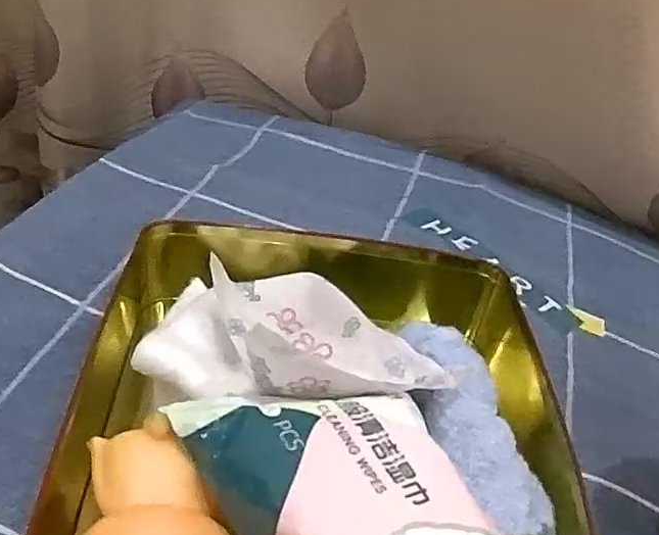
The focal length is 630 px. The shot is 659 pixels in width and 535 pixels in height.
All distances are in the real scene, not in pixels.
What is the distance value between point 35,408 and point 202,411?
0.107 metres

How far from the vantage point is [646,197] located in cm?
46.7

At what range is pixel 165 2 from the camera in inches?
19.96

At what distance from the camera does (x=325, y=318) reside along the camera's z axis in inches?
9.17

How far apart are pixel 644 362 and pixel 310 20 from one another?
13.69 inches

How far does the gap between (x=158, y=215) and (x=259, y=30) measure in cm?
21.9

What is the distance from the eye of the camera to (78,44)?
1.623 ft

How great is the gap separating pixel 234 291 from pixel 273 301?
0.016m

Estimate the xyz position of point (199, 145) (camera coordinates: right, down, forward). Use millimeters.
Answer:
(-94, -94, 462)

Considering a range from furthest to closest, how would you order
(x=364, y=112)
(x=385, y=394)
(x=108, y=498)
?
(x=364, y=112)
(x=385, y=394)
(x=108, y=498)

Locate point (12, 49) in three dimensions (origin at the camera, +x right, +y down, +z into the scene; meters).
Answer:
(-0.312, -0.248, 0.575)

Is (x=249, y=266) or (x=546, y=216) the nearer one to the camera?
(x=249, y=266)

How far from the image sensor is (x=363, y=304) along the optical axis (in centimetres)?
31.9

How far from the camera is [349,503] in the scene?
0.157 metres

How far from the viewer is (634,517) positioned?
24.9 centimetres

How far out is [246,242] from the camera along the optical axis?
0.970 feet

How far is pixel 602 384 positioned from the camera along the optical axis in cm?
32.2

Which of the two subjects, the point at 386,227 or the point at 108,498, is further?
the point at 386,227

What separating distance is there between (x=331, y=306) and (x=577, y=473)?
10.9 cm

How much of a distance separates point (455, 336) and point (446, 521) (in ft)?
0.334

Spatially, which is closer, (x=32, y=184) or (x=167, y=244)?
(x=167, y=244)

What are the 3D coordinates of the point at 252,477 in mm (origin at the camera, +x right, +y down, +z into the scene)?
(-21, 58, 166)

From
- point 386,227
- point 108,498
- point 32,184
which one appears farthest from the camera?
point 32,184
